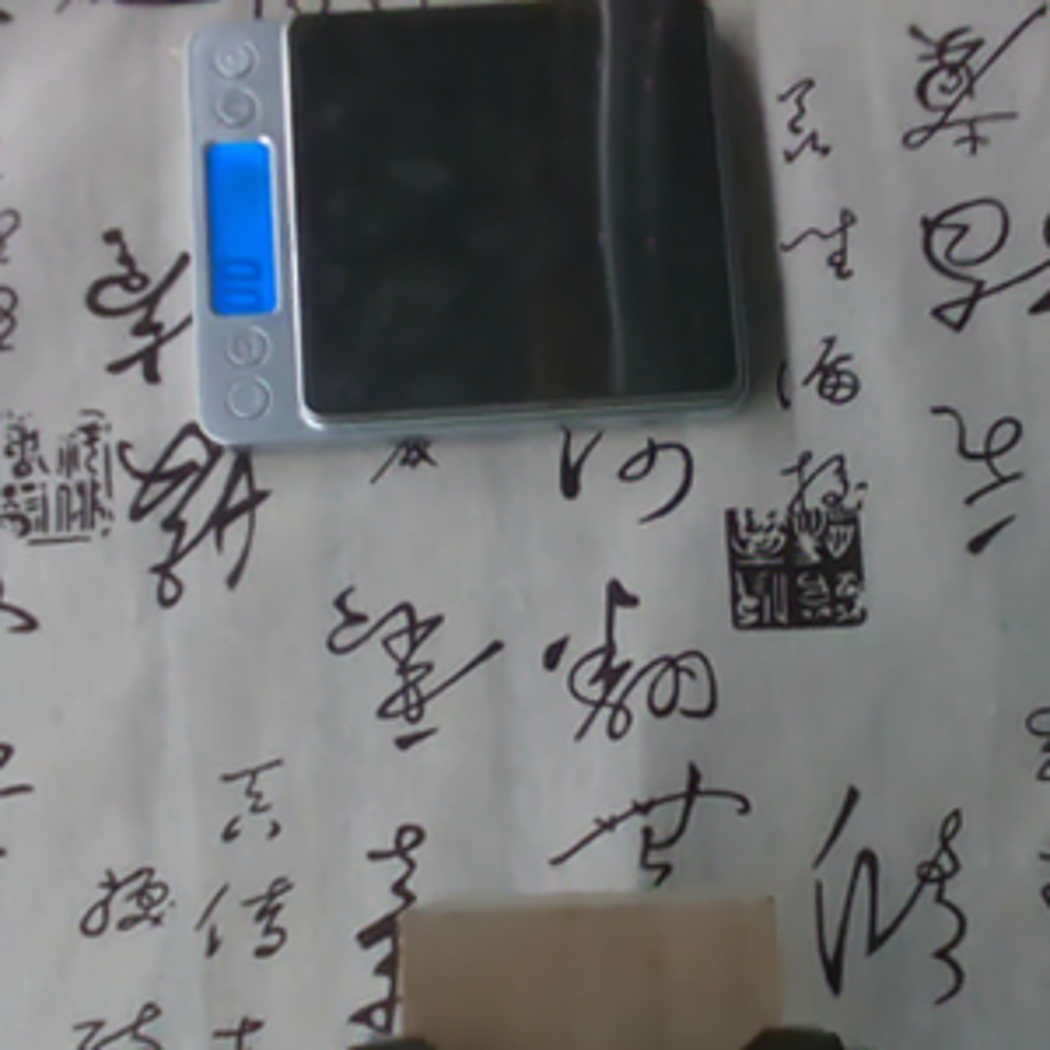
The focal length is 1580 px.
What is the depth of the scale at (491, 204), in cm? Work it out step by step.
True size ≈ 12.1 cm
Edges: (202, 237), (733, 199)
Size in pixels = √((733 - 202)² + (237 - 199)²) = 532 px
Distance = focal length × true size / size in pixels = 1580 × 12.1 / 532 = 35.9 cm
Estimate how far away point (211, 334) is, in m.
0.358
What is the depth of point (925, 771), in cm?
34.9
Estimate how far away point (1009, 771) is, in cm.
34.9
